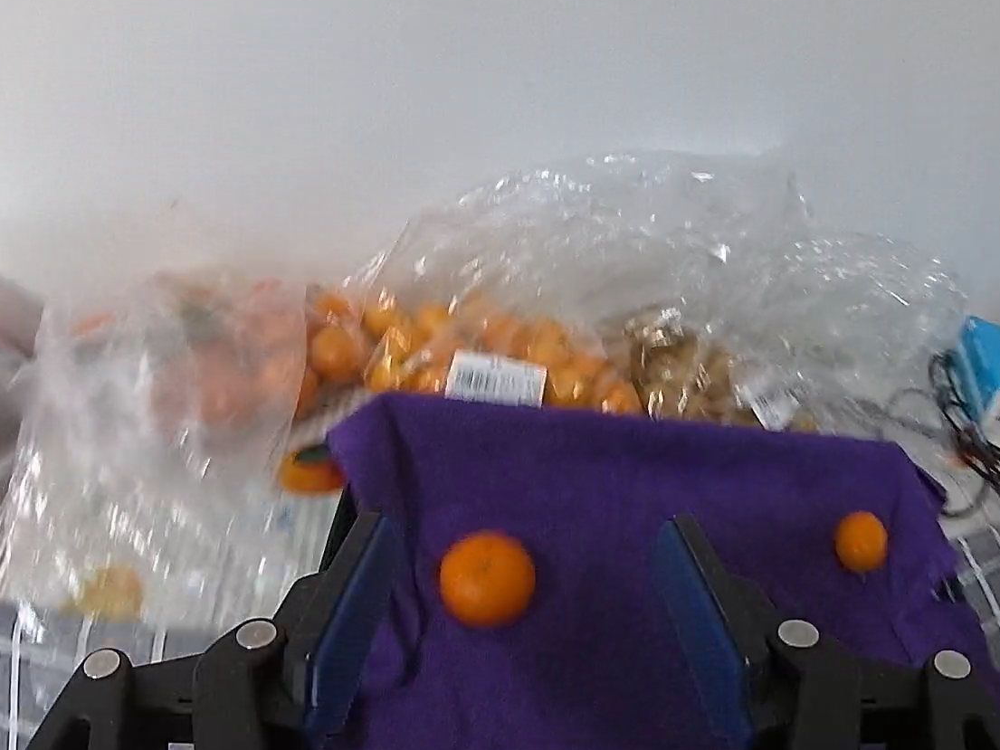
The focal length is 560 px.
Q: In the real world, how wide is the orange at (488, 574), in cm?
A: 4.0
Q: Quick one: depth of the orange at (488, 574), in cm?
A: 22.1
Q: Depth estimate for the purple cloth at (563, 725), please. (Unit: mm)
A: 197
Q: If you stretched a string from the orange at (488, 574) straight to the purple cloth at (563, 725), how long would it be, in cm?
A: 7.2
